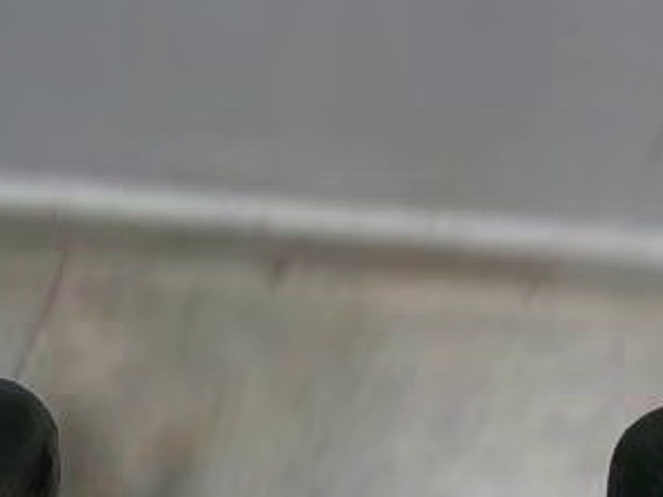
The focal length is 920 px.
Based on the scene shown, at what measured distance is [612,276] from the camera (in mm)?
681

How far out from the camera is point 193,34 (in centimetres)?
47.6

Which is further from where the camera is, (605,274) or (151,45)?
(605,274)

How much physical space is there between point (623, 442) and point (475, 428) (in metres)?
0.594

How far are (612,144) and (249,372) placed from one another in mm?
316

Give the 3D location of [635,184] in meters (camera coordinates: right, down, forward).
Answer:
(0.184, -0.037, 0.575)

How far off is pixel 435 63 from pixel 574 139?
106 millimetres

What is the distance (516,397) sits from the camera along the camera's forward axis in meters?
0.688

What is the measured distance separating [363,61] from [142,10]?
11.5 centimetres

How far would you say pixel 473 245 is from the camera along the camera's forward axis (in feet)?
2.148

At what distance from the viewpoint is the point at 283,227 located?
658 mm

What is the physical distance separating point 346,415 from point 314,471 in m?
0.049

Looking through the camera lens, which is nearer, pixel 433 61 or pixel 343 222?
pixel 433 61

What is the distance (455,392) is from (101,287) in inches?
11.53

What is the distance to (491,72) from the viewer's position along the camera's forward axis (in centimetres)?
48.4

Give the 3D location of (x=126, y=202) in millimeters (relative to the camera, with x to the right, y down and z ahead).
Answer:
(-149, -32, 657)

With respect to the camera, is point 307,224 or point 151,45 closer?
point 151,45

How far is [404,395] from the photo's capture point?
68.9cm

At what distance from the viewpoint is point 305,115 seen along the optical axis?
535 millimetres

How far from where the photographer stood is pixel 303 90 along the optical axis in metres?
0.514

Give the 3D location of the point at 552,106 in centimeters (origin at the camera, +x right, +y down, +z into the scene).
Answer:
(11.7, -7.5, 50.7)
